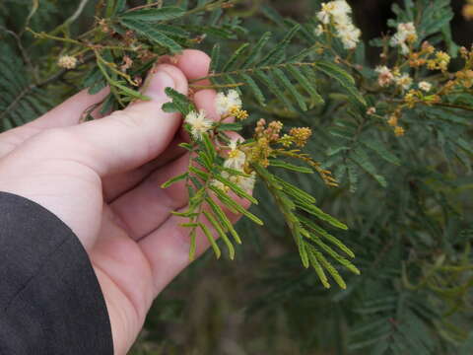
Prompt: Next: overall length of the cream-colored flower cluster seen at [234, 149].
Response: 0.052 m.

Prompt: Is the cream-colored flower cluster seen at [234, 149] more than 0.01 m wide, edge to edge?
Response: Yes.

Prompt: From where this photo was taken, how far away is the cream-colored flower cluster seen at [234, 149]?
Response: 0.411 m.

